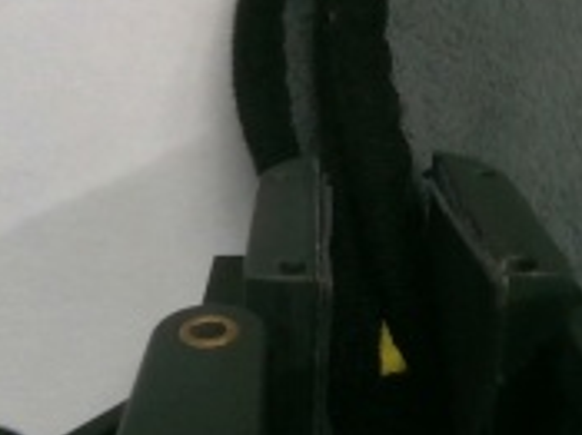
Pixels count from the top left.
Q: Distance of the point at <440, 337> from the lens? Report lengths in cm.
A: 9.1 centimetres
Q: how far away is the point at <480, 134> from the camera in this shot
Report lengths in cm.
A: 12.7 centimetres
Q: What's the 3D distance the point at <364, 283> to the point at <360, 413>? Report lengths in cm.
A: 1.7 centimetres
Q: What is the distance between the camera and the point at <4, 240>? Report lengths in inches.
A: 4.8 inches
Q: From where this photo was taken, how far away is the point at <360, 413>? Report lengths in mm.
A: 92 millimetres
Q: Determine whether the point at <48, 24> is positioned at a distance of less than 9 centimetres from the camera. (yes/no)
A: no
